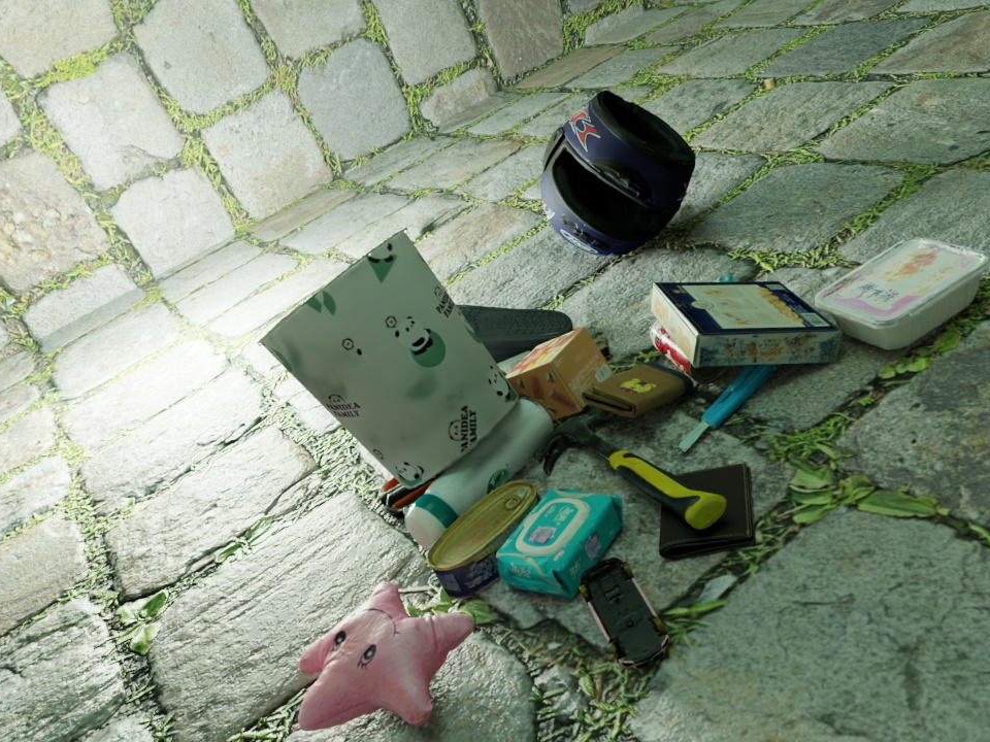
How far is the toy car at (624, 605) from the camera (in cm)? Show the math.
Edge pixels: (596, 564), (652, 662)
Actual size across the line of sight ≈ 10.5 cm
Apparent size = √((652 - 596)² + (662 - 564)²) = 113 px
Focal length ≈ 950 px
Depth = focal length · actual size / apparent size = 950 · 10.5 / 113 = 88.3 cm
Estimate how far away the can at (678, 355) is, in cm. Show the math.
Edge pixels: (651, 326), (721, 378)
Actual size across the line of sight ≈ 11.4 cm
Apparent size = √((721 - 651)² + (378 - 326)²) = 87 px
Depth = focal length · actual size / apparent size = 950 · 11.4 / 87 = 124.5 cm
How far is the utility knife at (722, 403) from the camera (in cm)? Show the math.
Edge pixels: (681, 450), (767, 365)
Actual size across the line of sight ≈ 14.4 cm
Apparent size = √((767 - 681)² + (450 - 365)²) = 121 px
Depth = focal length · actual size / apparent size = 950 · 14.4 / 121 = 113.1 cm
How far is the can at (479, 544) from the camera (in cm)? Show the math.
Edge pixels: (439, 583), (537, 491)
Actual size across the line of sight ≈ 14.8 cm
Apparent size = √((537 - 439)² + (583 - 491)²) = 134 px
Depth = focal length · actual size / apparent size = 950 · 14.8 / 134 = 104.9 cm
